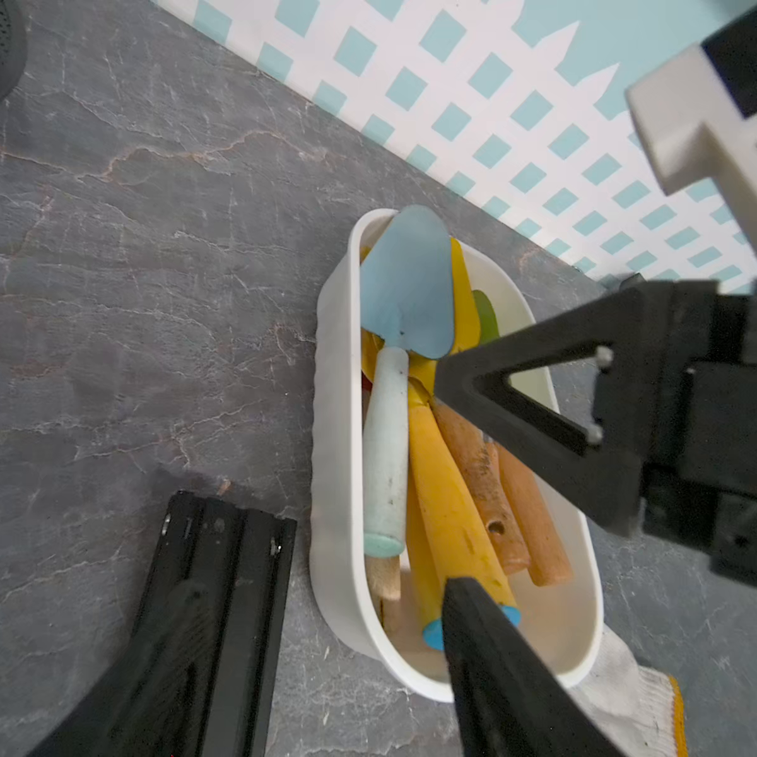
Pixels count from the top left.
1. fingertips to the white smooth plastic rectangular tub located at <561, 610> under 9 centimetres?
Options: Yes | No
No
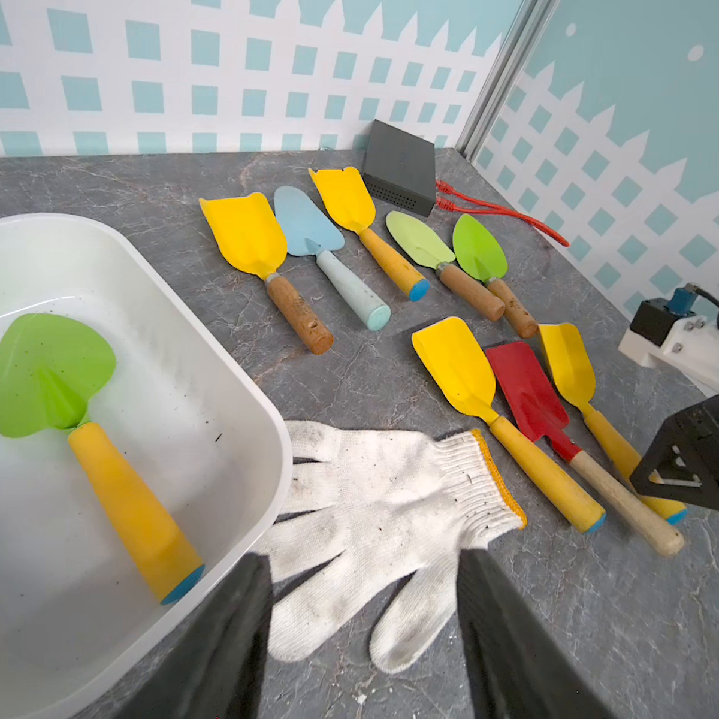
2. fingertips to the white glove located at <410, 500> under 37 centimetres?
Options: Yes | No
Yes
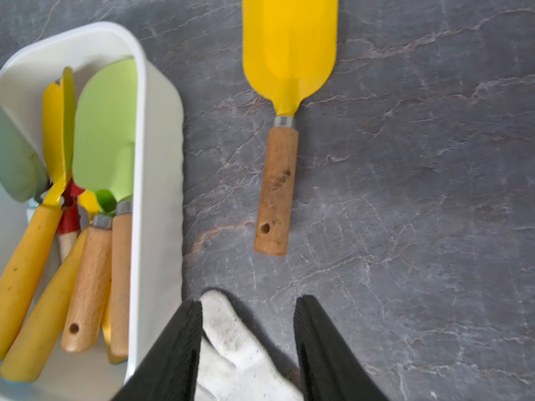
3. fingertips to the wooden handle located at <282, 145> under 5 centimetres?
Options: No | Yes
No
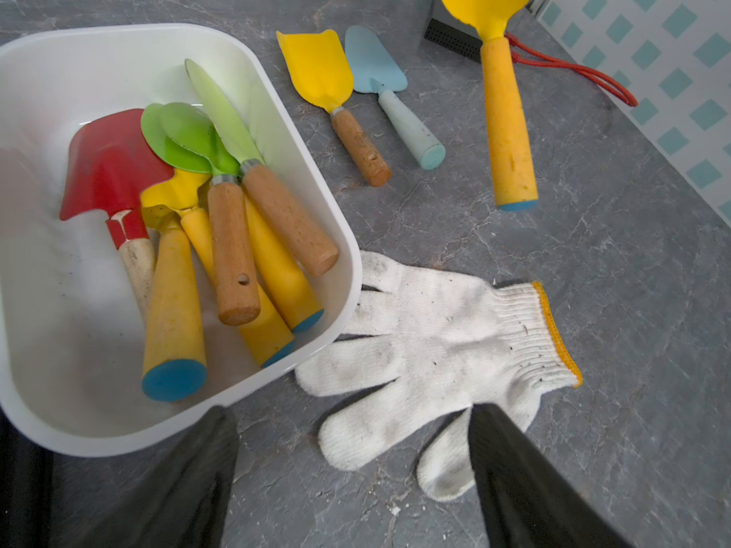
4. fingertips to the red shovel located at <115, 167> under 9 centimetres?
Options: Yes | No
No
